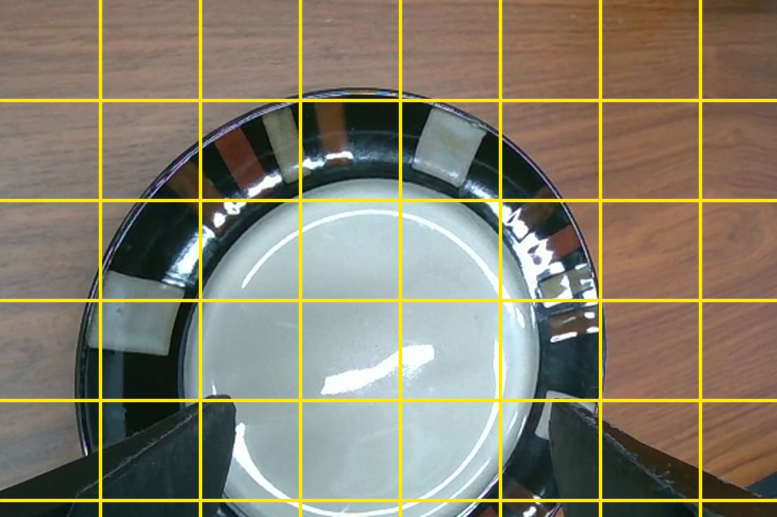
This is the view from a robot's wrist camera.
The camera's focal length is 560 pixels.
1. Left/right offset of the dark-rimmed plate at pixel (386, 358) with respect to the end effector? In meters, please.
left 0.007
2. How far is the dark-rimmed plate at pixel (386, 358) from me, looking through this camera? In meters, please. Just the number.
0.243
